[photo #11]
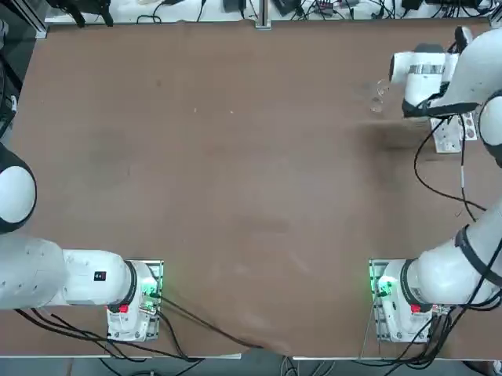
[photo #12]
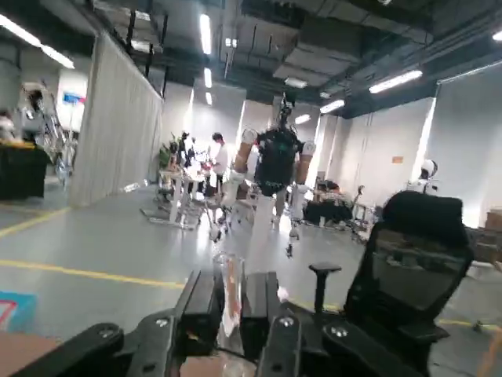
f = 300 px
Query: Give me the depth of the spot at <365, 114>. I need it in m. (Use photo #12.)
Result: 7.34 metres.
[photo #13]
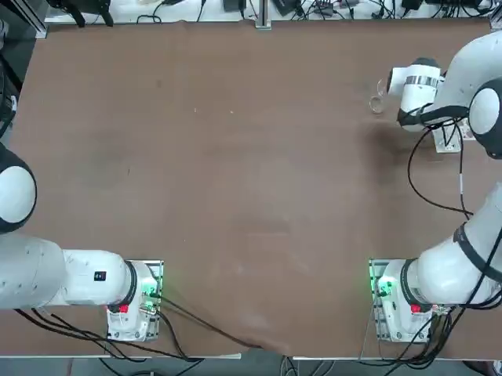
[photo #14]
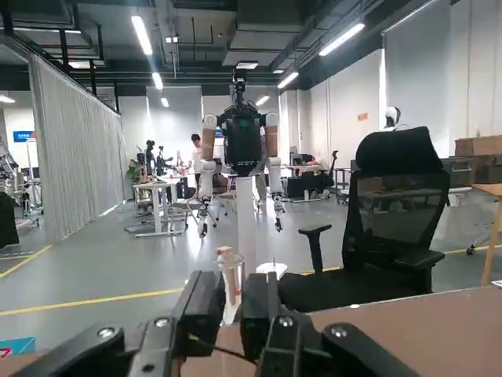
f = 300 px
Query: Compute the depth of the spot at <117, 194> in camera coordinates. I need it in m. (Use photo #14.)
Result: 7.32 metres.
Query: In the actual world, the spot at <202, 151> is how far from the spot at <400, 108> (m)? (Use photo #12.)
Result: 4.43 metres.
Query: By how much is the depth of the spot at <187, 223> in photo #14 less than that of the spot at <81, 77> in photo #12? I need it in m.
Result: 1.66 metres.
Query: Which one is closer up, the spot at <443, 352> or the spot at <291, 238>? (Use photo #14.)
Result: The spot at <443, 352>.
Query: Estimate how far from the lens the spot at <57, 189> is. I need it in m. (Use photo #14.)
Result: 4.34 metres.
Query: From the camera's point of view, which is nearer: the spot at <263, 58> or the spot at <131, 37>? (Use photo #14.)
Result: The spot at <131, 37>.
